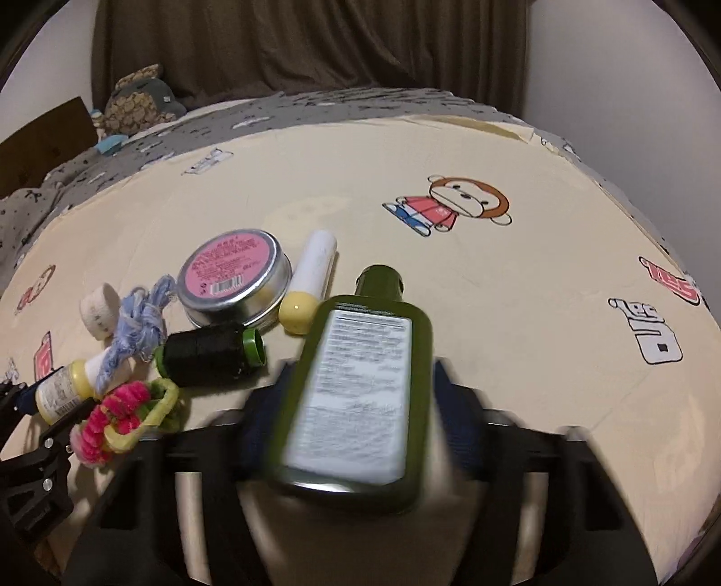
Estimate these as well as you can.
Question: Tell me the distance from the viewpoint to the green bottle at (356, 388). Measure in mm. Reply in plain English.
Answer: Looks like 83 millimeters.

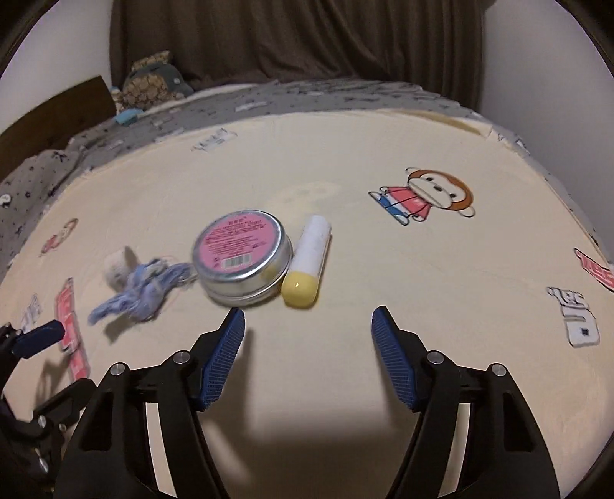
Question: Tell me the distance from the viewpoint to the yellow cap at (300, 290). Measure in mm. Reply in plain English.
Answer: Looks like 134 millimeters.

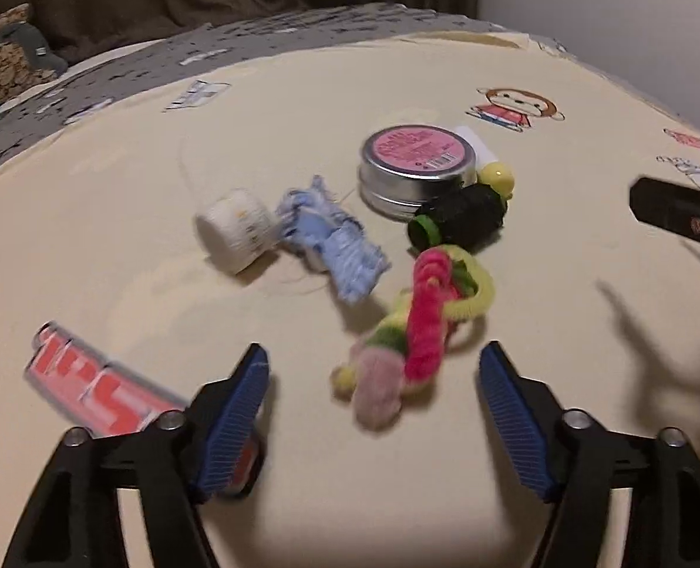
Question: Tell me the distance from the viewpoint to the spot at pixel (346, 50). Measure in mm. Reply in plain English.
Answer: Looks like 431 millimeters.

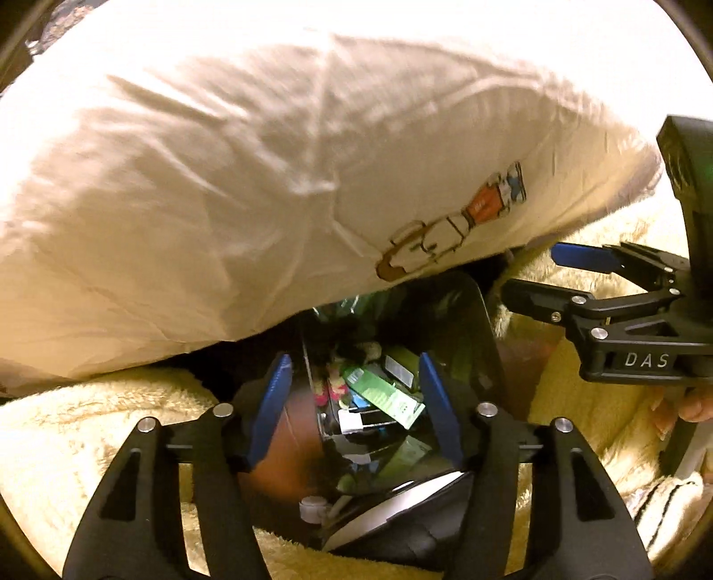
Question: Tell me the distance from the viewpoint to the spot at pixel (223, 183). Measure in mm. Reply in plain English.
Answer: Looks like 79 millimeters.

